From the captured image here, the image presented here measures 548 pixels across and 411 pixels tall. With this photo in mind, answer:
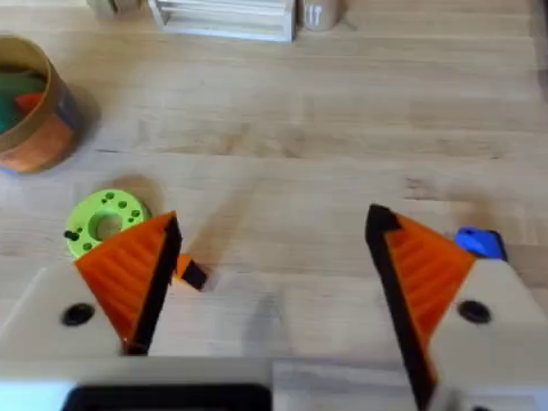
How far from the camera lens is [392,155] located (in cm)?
50.1

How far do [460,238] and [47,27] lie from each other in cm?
60.3

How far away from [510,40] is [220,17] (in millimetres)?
387

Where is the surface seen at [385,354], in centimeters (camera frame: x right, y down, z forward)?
(11.2, 15.0, 42.6)

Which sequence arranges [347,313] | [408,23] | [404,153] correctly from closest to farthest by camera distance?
[347,313] → [404,153] → [408,23]

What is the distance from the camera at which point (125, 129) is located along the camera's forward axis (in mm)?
520

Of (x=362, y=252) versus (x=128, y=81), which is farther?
(x=128, y=81)

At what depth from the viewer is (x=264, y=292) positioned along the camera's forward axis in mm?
449

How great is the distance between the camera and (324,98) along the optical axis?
1.739ft

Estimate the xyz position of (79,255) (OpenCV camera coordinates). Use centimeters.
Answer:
(-21.0, 5.4, 44.6)

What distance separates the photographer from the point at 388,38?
560 mm

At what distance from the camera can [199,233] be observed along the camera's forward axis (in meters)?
0.47

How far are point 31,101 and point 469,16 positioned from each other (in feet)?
1.84

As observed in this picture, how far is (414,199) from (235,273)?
0.22 meters

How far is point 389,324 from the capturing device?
43.6 cm

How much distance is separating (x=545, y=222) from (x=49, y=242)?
1.822 ft

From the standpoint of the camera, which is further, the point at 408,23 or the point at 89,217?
the point at 408,23

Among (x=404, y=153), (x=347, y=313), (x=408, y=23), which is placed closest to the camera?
(x=347, y=313)

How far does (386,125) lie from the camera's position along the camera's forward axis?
0.52m

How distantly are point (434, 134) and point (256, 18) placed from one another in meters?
0.28

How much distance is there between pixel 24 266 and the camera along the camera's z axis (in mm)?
461

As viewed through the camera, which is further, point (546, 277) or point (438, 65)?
point (438, 65)

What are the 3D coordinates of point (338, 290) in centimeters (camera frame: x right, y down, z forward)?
(6.8, 9.0, 44.8)
